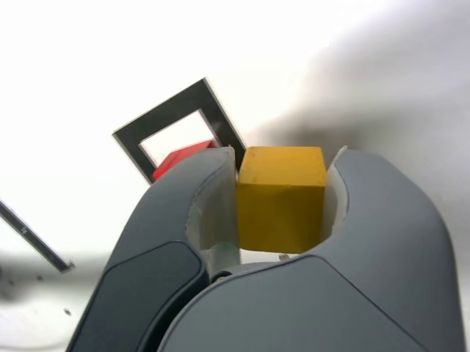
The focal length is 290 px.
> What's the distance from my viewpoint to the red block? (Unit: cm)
Roughly 22.8 centimeters from the viewpoint.
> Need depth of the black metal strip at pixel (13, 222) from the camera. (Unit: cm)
31.9 centimeters from the camera.
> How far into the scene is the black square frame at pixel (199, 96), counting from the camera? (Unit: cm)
Estimated at 21.7 centimeters.
